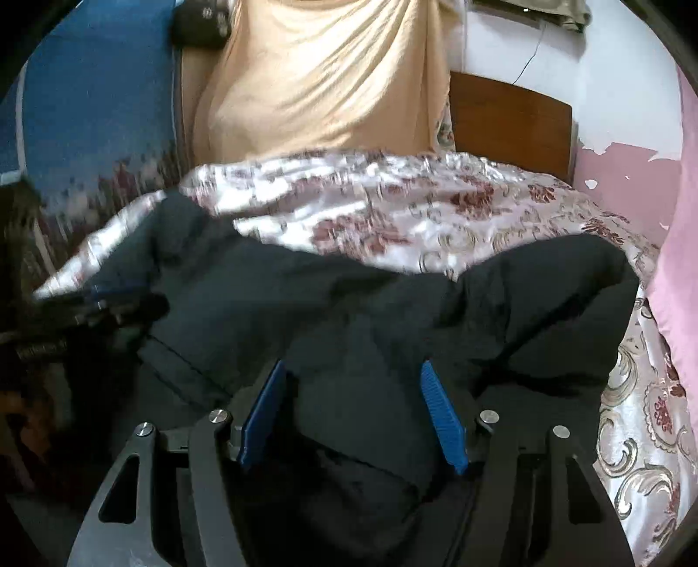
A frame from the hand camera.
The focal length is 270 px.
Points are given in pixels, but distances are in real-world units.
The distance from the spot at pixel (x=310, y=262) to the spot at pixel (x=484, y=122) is 140 centimetres.
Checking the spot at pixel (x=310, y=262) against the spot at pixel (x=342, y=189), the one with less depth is the spot at pixel (x=310, y=262).
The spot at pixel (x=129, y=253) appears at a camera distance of 19 centimetres.
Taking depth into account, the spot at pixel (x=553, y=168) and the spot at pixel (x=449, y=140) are 60 centimetres apart.
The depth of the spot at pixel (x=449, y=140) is 112 centimetres.
